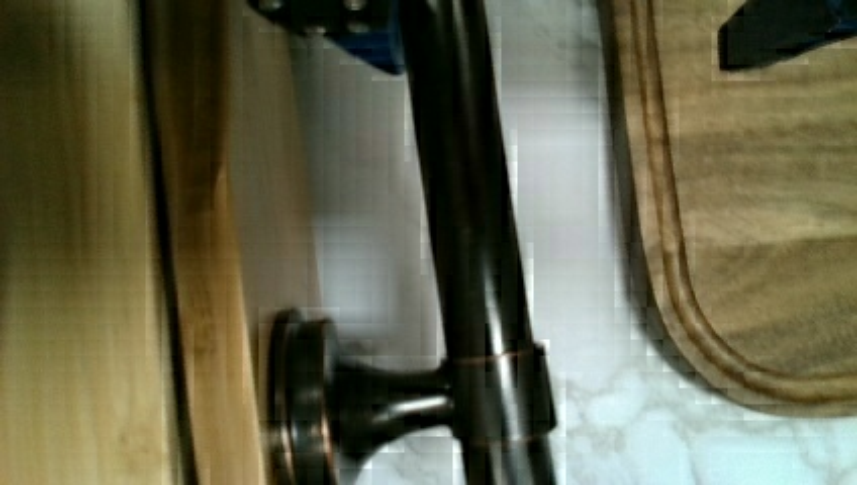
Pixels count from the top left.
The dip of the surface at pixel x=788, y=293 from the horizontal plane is 1 degree.
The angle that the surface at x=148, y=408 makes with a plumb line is 86 degrees.
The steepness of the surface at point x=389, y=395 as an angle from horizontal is 20 degrees.
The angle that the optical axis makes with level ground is 87 degrees.
